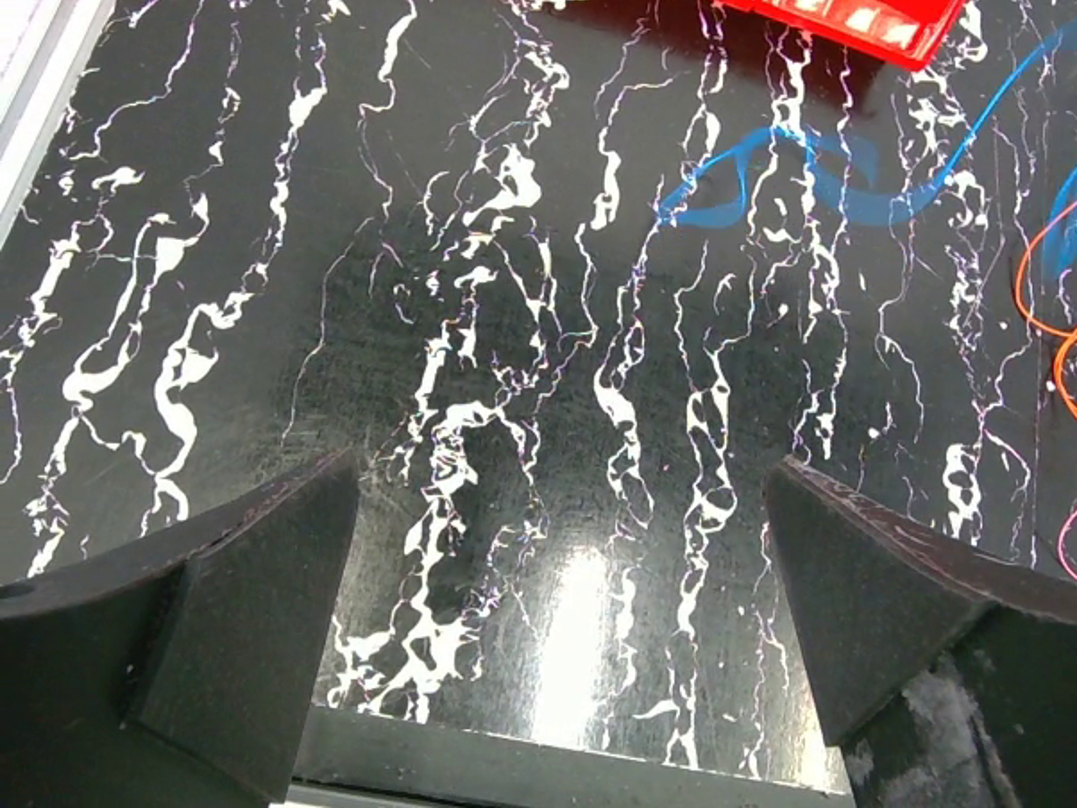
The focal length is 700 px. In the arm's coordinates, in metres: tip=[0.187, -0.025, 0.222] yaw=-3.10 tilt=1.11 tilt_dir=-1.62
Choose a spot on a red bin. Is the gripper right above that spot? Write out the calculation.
Red bin: at (881, 2)
Spot straight below the gripper: (487, 521)
Offset right in the image ≈ 0.224 m
Offset up in the image ≈ 0.317 m
Image right, in the arm's axes = (cos(yaw), sin(yaw)) = (cos(-3.10), sin(-3.10)) = (-0.999, -0.042)
Image up, in the arm's axes = (-sin(yaw), cos(yaw)) = (0.042, -0.999)
Move = offset right * image right + offset up * image up = 0.224 * (-0.999, -0.042) + 0.317 * (0.042, -0.999) = (-0.210, -0.326) m
New position = tip + move = (0.187, -0.025) + (-0.210, -0.326) = (-0.023, -0.351) m
Distance to move = sqrt((-0.210)^2 + (-0.326)^2) = 0.388 m
Lined up (within 0.02 m)? 0.388 >= 0.02, so no
